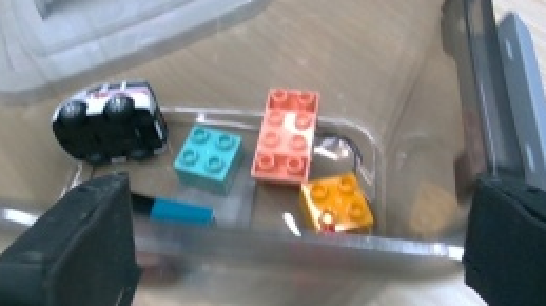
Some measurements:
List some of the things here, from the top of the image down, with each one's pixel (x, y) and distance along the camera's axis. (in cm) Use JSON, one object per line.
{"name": "black and white toy", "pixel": [110, 121], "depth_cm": 26.5}
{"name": "orange toy brick", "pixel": [283, 148], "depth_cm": 26.7}
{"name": "teal toy brick", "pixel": [209, 159], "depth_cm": 26.4}
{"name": "orange toy brick", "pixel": [336, 203], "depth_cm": 24.7}
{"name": "blue plastic piece", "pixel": [163, 209], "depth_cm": 23.8}

